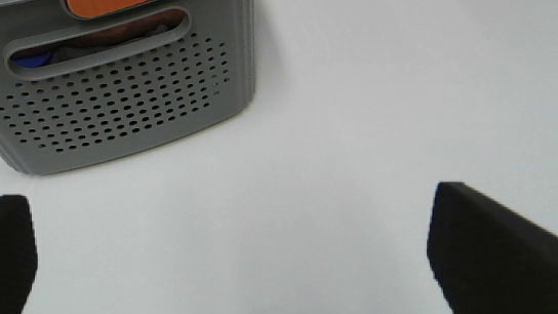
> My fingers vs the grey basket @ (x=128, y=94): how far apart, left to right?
left by 70 millimetres
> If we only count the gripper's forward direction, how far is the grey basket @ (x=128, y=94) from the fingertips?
251 millimetres
